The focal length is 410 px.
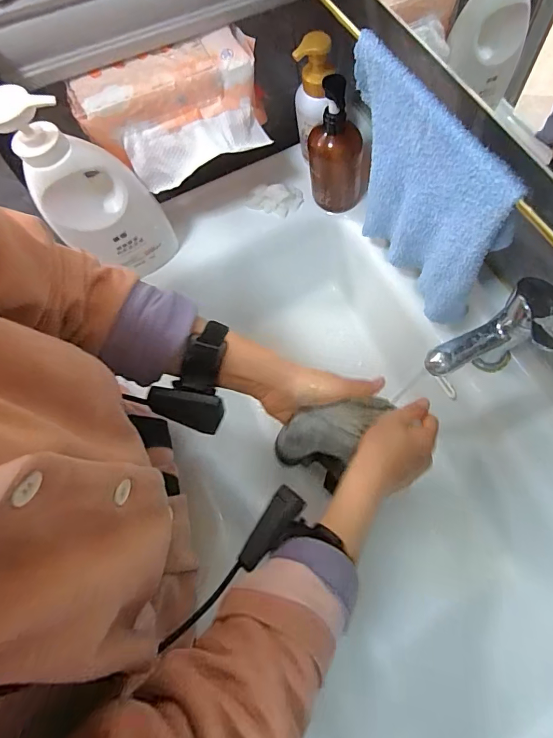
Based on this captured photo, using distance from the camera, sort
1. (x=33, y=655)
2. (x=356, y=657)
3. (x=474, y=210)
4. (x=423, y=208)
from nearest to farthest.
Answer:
1. (x=33, y=655)
2. (x=474, y=210)
3. (x=423, y=208)
4. (x=356, y=657)

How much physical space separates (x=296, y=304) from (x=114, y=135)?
0.371 meters

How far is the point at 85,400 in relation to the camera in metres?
0.311

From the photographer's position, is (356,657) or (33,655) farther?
(356,657)

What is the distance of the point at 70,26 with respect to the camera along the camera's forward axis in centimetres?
40.4

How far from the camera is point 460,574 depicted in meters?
0.605

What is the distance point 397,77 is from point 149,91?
0.972 ft

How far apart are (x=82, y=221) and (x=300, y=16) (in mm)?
392

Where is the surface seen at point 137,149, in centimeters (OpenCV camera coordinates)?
(-16.9, -28.1, 48.8)

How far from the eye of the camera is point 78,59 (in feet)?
1.413

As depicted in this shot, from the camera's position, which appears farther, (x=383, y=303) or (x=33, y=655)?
(x=383, y=303)

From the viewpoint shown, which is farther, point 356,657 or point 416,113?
point 356,657

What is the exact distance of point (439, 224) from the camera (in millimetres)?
368

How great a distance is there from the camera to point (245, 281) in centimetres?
68.3

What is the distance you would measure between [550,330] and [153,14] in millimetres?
527

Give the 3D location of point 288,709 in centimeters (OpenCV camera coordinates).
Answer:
(1.4, 19.7, 30.8)

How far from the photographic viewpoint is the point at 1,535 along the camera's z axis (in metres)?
0.210

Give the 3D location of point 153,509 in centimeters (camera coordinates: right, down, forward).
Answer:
(-8.0, 8.8, 33.2)

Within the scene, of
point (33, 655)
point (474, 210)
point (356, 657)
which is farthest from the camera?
point (356, 657)

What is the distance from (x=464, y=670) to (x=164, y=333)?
21.14 inches

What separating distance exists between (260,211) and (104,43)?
11.15 inches

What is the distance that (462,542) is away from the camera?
1.998 feet

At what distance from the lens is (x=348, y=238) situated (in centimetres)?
61.4
